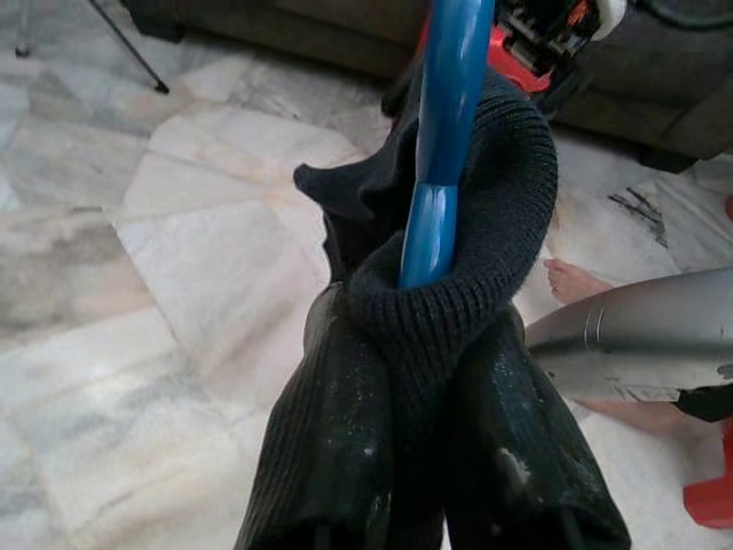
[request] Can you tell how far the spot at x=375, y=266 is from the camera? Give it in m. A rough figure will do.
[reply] It's 0.08 m away.
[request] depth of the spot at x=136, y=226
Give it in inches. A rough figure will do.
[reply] 40 in or so.
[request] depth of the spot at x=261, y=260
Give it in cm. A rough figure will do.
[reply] Estimated at 101 cm.
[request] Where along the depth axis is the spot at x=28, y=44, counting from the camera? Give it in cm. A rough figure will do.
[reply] It's 131 cm away.
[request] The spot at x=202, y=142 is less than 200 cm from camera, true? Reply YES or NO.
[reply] YES
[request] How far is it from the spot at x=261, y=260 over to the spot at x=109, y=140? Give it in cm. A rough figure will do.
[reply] Best guess: 54 cm.
